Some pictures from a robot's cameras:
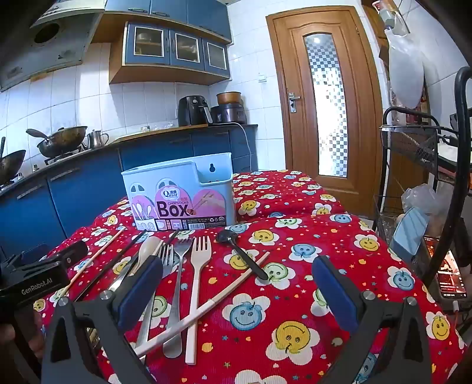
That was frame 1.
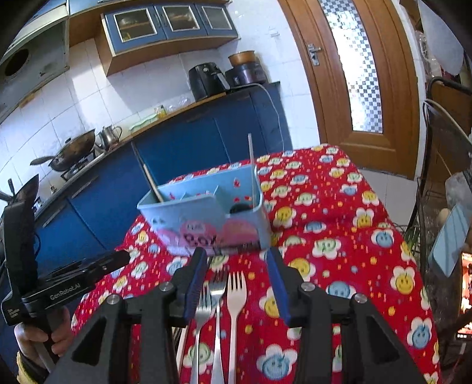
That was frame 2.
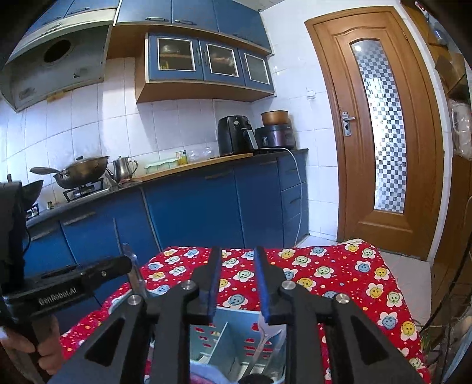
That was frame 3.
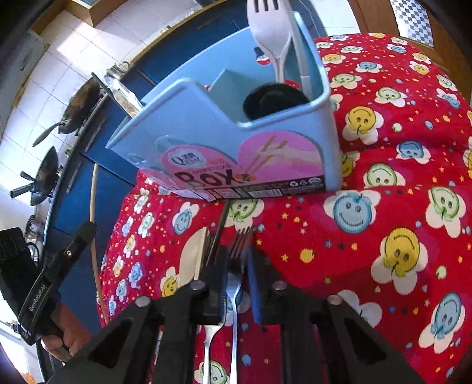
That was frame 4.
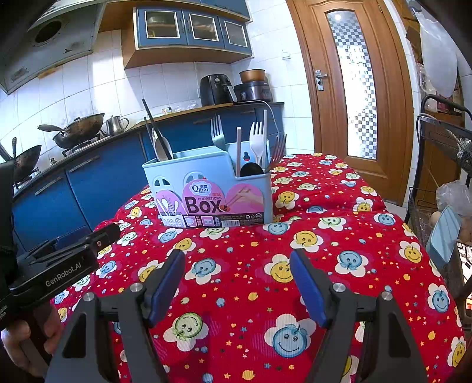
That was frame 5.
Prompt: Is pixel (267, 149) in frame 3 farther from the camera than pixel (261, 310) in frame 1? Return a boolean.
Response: true

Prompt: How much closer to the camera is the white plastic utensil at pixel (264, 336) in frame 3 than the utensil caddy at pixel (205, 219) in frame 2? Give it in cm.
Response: 9.9 centimeters

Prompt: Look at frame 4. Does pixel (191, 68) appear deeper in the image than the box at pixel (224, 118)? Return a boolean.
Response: true

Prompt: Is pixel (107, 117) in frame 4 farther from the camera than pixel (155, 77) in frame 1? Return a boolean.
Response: false

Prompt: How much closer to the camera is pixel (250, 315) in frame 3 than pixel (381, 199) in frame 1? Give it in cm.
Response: 28.0 centimeters

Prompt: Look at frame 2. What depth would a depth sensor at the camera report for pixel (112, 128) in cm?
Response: 94.3 centimeters

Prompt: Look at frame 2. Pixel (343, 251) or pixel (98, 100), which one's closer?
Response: pixel (343, 251)

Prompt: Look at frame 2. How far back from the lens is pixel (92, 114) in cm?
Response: 86.9 centimeters

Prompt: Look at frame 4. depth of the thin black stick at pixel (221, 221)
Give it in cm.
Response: 15.7 centimeters

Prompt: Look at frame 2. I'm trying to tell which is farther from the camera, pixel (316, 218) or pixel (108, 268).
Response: pixel (316, 218)

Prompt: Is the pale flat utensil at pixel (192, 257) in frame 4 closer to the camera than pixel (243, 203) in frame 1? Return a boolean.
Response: true

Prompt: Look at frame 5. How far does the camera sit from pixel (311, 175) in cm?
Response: 36.0 centimeters

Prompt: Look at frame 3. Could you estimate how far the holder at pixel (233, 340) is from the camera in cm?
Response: 16.0 centimeters

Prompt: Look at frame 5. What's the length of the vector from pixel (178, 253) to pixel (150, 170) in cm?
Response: 18.9 centimeters

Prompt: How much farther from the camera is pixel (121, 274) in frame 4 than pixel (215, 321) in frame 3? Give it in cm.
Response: 7.3 centimeters

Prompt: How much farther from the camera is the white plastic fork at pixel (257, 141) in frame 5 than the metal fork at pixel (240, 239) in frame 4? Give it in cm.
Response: 11.8 centimeters

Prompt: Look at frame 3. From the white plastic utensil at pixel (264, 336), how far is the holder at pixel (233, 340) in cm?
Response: 4.2 centimeters

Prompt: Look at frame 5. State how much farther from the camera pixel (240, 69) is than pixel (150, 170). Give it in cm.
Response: 121.3 centimeters

